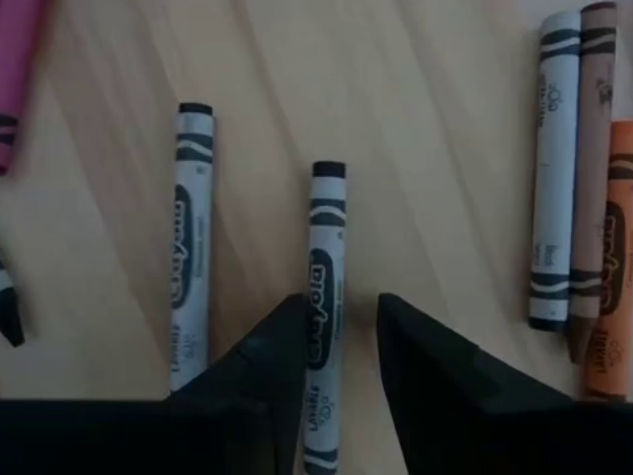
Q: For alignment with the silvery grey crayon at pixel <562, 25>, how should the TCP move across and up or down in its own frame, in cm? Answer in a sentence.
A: Move the gripper 5.3 centimetres right and 6.8 centimetres up.
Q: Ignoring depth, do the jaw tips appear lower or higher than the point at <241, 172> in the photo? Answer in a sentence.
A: In the photo, the jaw tips appear lower than the point at <241, 172>.
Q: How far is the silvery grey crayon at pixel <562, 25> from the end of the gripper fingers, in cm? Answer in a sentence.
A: The gap is 8.8 centimetres.
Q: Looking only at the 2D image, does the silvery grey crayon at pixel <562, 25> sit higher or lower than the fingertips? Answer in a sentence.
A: The silvery grey crayon at pixel <562, 25> is higher in the 2D image.
